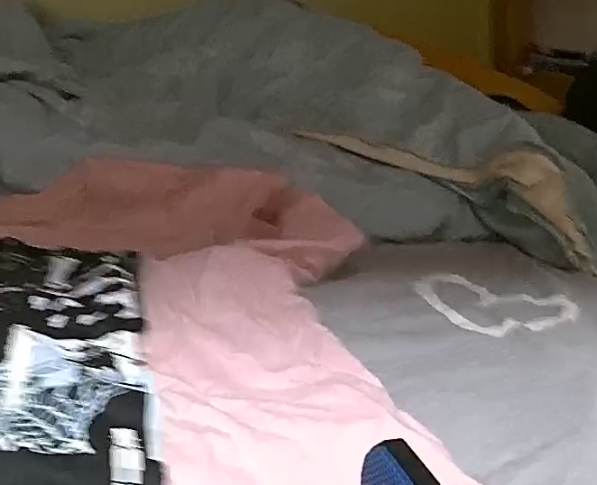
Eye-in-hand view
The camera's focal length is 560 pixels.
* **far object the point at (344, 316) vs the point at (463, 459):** the point at (344, 316)
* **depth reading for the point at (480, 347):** 0.317 meters
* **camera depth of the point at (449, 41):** 1.238 meters
